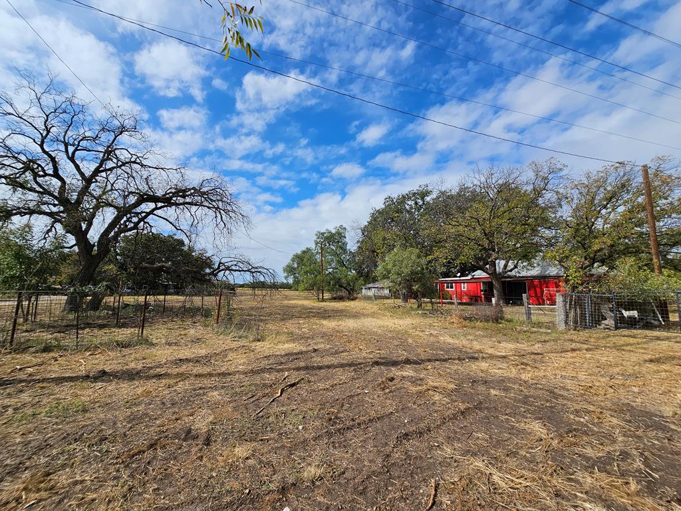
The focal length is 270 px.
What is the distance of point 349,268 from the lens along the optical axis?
38000 mm

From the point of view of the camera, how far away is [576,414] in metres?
3.47

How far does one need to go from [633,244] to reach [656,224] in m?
1.70

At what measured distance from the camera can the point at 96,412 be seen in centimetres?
335

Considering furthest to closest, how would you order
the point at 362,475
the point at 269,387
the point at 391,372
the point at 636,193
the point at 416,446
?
the point at 636,193 > the point at 391,372 > the point at 269,387 > the point at 416,446 > the point at 362,475

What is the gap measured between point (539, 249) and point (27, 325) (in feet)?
77.5

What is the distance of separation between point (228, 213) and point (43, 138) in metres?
7.99

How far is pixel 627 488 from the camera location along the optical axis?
2160mm

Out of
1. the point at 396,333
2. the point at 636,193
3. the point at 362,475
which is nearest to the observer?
the point at 362,475

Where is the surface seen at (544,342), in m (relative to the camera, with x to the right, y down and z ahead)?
(6.00, 2.54, 8.02)

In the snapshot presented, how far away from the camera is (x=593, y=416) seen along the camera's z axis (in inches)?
134

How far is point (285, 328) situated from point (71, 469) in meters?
8.33

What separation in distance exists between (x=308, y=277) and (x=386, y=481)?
3338cm

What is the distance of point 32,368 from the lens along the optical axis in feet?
16.3

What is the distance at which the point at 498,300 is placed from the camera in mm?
17859

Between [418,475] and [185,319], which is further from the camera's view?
[185,319]

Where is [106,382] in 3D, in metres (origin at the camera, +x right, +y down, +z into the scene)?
(-3.73, 2.03, 4.36)

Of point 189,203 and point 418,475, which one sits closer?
point 418,475

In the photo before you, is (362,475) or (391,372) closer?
(362,475)

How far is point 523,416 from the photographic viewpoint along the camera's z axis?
3.38m

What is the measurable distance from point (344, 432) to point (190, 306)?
526 inches

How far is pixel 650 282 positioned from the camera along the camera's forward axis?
925 cm

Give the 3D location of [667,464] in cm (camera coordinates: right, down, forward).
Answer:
(296, 189, 248)
